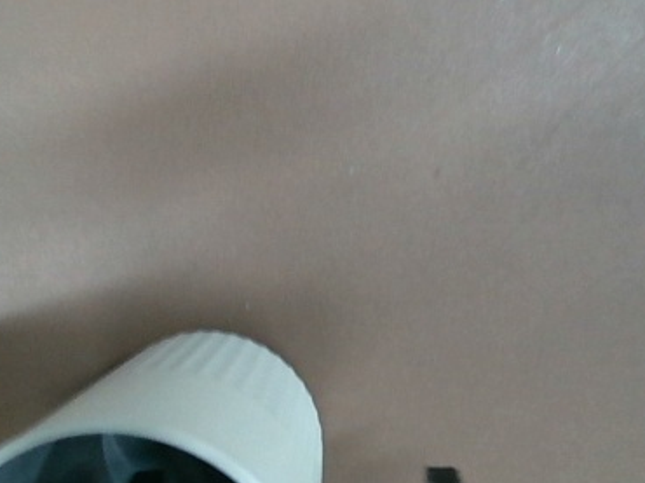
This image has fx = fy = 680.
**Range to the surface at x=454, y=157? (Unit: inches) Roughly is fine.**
8 in

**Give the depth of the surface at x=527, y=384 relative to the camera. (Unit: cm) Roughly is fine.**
22 cm

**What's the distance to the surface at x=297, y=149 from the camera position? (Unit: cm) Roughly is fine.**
22 cm

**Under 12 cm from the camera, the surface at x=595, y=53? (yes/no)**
No

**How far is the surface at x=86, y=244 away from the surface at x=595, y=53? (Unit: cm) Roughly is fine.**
17 cm

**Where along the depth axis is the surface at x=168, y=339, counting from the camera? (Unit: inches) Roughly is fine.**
9 in

